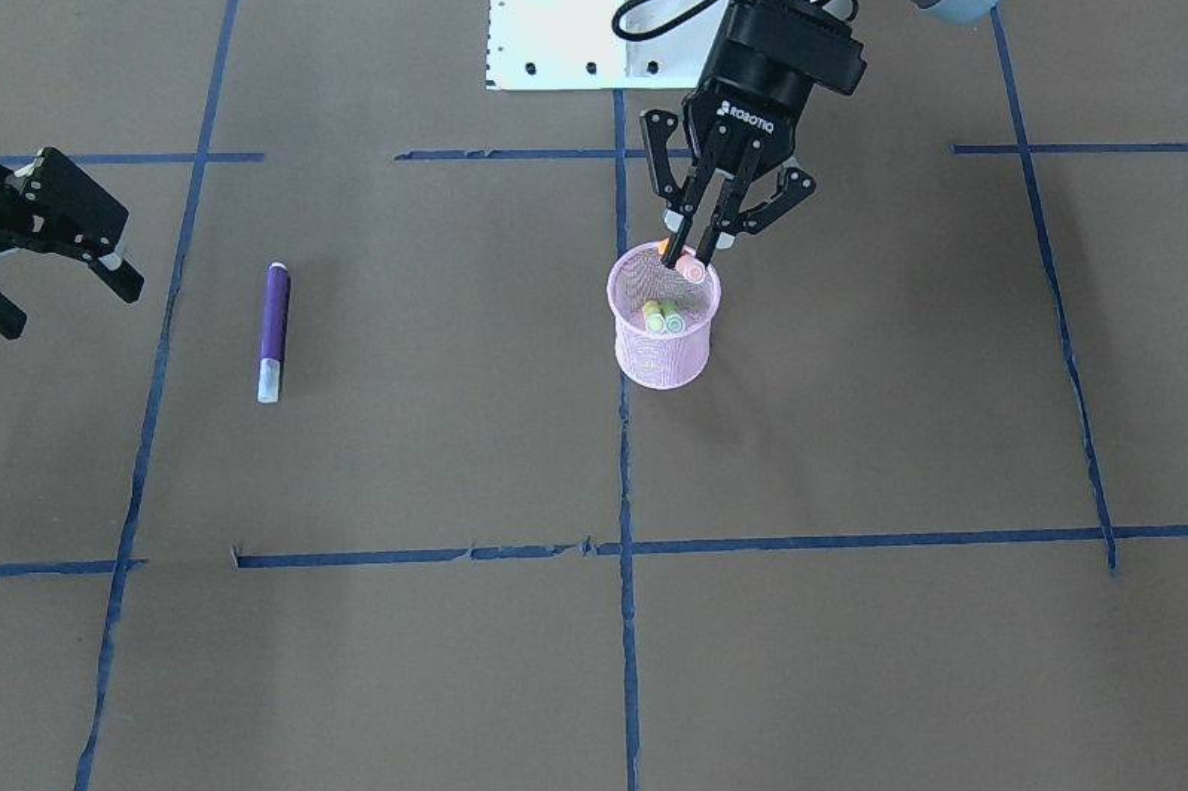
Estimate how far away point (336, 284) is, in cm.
92.1
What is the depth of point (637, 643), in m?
0.805
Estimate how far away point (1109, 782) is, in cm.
77.4
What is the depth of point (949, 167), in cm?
101.0
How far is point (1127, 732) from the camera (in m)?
0.788
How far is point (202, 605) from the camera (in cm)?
80.2
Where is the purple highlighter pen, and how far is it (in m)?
(277, 295), 0.905 m
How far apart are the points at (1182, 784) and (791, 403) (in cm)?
42.4
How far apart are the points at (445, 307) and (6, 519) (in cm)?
38.6
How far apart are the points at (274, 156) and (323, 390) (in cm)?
25.5
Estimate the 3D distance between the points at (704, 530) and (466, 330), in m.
0.280
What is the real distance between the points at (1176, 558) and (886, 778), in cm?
30.8
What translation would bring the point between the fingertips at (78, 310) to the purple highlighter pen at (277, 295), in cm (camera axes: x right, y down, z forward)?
3.5, -3.9, 23.3
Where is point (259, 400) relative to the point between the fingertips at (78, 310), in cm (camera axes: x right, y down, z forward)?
3.4, 5.5, 19.9
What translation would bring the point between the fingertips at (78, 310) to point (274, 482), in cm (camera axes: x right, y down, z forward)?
5.8, 12.3, 17.2
